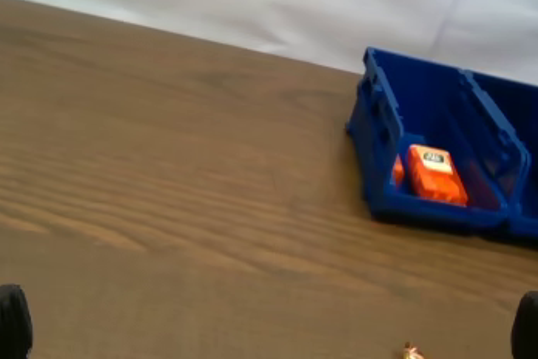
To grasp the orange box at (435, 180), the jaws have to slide right.
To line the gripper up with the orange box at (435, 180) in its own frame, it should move 4.7 inches right and 5.3 inches down.
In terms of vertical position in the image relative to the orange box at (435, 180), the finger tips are further down.
